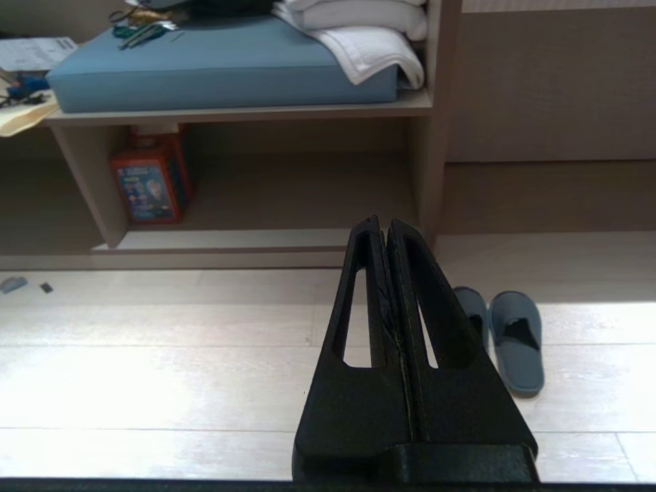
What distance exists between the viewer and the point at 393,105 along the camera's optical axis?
0.89 metres

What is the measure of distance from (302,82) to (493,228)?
673 mm

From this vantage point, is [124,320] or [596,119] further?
[596,119]

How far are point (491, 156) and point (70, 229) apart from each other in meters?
1.31

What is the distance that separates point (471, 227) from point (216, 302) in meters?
0.71

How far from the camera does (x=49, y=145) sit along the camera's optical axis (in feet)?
4.99

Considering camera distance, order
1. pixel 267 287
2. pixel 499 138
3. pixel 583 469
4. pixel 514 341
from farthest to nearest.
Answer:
pixel 499 138, pixel 267 287, pixel 514 341, pixel 583 469

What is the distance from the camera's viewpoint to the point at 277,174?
1.38 metres

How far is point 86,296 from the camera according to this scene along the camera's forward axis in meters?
1.13

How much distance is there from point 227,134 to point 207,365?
0.81m

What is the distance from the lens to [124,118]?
932 mm

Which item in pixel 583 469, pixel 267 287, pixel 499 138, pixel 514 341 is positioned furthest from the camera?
pixel 499 138

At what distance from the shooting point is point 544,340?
3.021 ft

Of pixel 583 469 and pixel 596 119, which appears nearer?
pixel 583 469

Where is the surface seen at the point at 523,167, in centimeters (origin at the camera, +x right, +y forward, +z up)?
(65.8, 144.6, 26.6)

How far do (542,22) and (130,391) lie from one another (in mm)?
1386

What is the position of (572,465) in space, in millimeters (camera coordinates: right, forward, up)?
(417, 721, -374)

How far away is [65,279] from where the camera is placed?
1.19 meters

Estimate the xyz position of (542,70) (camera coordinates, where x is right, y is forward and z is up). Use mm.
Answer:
(645, 1279, 525)

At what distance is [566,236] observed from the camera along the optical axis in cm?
116.7

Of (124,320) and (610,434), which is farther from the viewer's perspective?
(124,320)

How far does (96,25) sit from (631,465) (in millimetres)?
1659

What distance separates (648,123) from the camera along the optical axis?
135.0 cm
